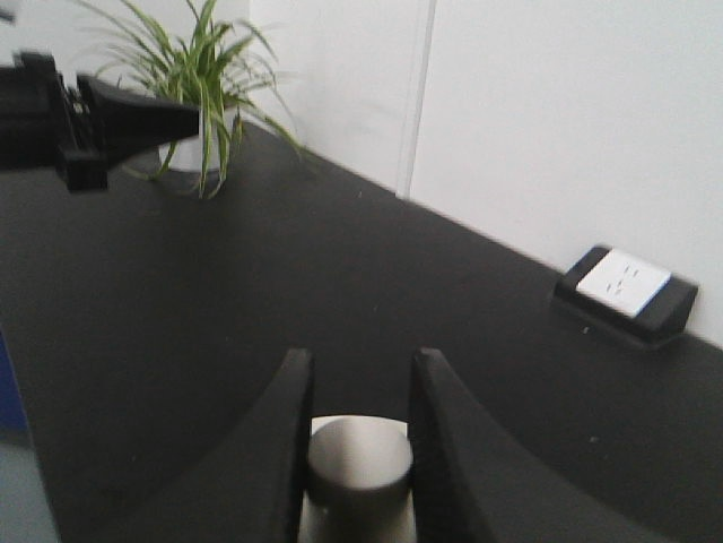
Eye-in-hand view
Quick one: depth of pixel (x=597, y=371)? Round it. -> 65 centimetres
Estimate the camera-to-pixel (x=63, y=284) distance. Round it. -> 72 centimetres
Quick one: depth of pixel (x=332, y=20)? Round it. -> 126 centimetres
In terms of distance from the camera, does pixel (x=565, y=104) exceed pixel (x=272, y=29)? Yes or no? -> No
